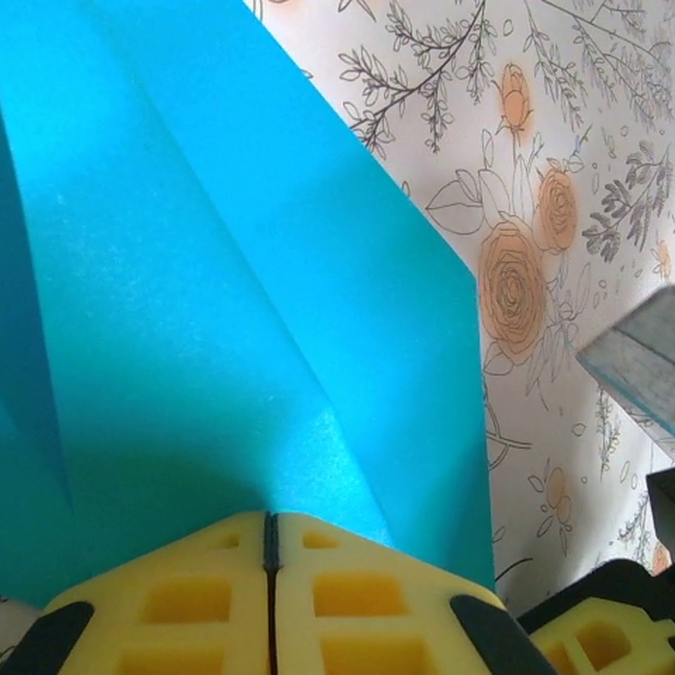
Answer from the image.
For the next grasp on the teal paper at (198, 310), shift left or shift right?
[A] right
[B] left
[B] left
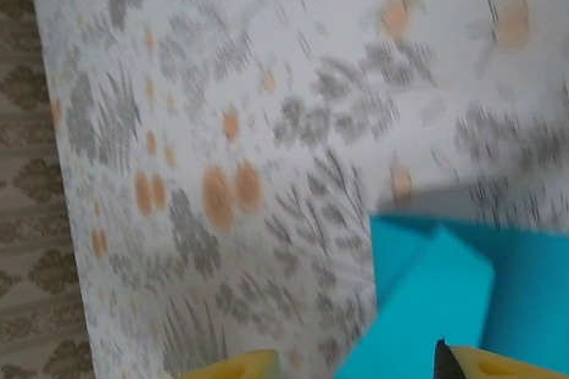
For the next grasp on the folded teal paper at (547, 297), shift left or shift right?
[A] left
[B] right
[B] right
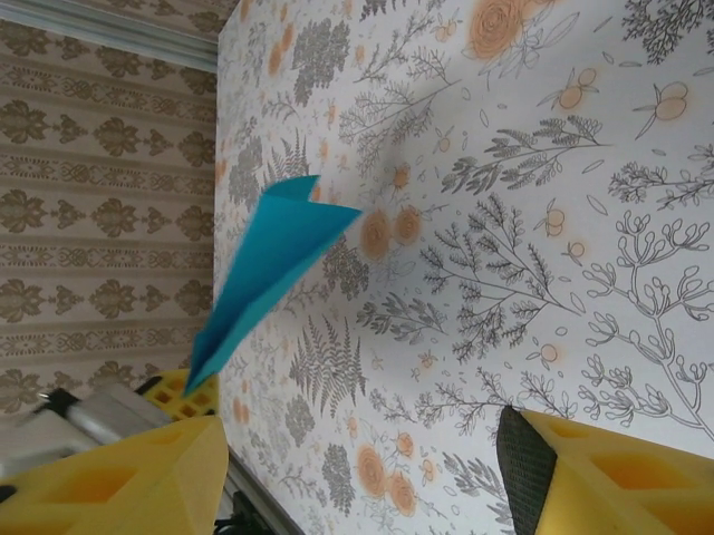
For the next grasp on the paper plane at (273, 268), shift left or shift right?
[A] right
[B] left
[B] left
